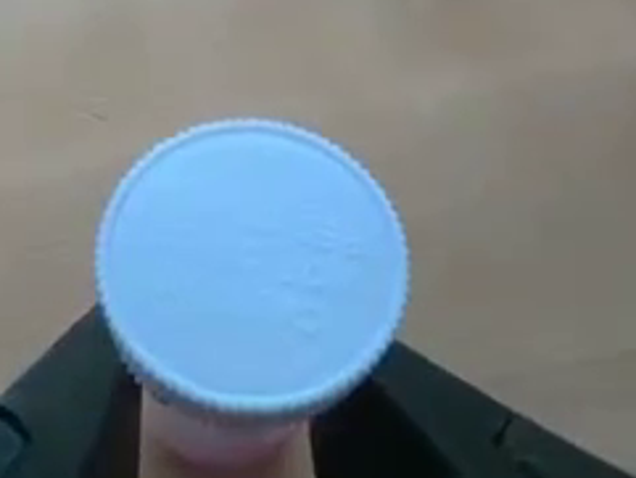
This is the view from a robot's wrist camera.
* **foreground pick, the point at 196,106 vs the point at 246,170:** the point at 246,170
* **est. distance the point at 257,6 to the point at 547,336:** 0.073 m
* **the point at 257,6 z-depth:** 0.153 m
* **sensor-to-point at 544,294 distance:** 0.138 m
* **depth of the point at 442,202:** 0.142 m
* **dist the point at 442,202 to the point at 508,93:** 0.023 m
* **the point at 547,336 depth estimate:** 0.136 m
